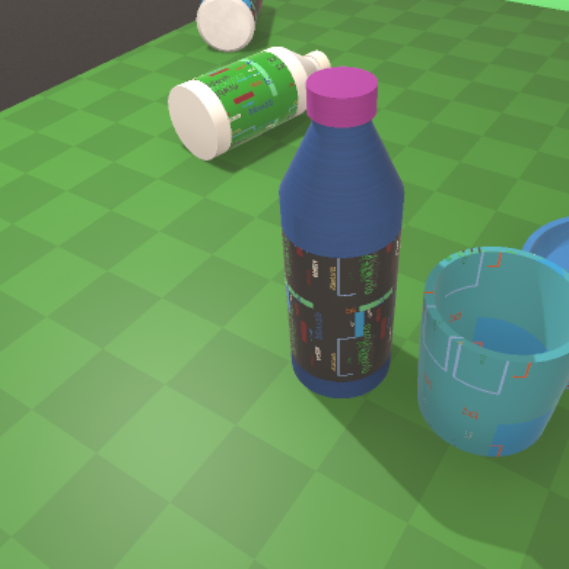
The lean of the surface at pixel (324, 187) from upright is 25 deg.
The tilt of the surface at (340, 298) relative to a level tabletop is 90 deg.
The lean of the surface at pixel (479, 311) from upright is 2 deg.
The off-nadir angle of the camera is 47 deg.
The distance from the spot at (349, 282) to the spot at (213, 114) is 10.5 inches.
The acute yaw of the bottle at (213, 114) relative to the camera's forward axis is 49 deg.
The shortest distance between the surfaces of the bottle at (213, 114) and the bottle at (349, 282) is 7.8 inches.
